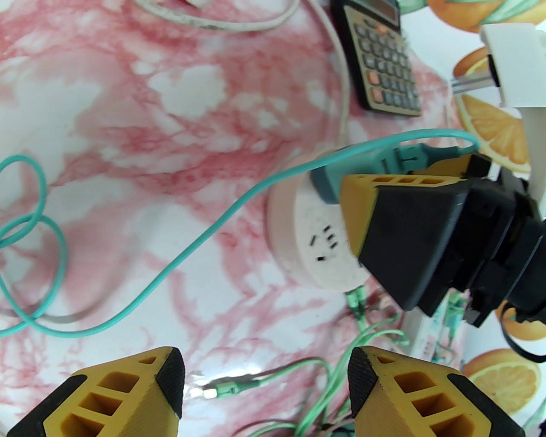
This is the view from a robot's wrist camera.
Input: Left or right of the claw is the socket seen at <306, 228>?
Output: right
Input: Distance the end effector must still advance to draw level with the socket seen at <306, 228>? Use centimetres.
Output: 8.7
